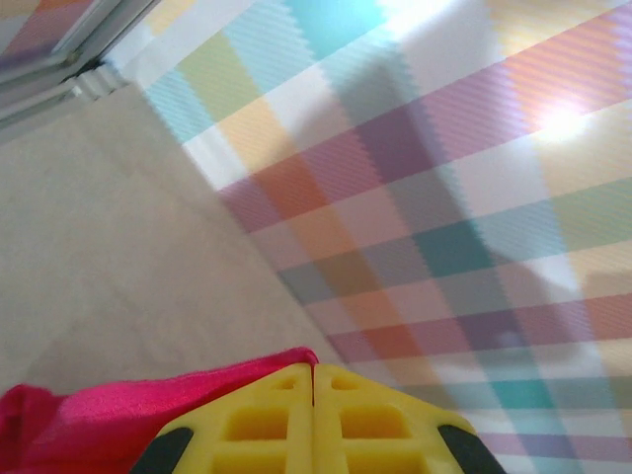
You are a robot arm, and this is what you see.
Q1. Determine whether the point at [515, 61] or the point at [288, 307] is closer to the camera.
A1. Going with the point at [515, 61].

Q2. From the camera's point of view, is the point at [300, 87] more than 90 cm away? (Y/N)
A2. N

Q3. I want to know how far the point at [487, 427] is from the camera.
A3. The camera is 78.4 cm from the point at [487, 427].

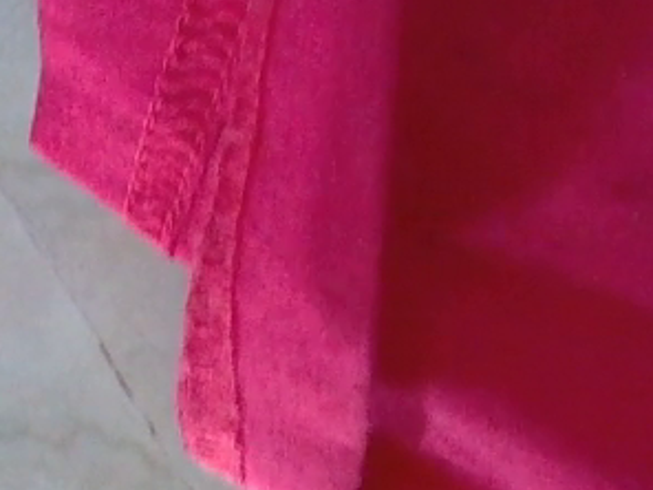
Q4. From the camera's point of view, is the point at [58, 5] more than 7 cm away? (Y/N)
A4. Y

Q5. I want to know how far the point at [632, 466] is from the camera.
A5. The camera is 10.0 cm from the point at [632, 466].

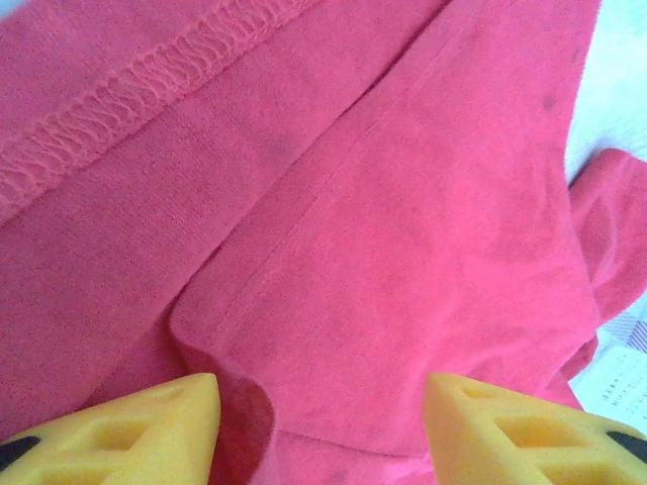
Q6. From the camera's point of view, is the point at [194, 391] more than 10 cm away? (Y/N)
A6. N

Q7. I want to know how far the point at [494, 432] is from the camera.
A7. The camera is 6.4 cm from the point at [494, 432].

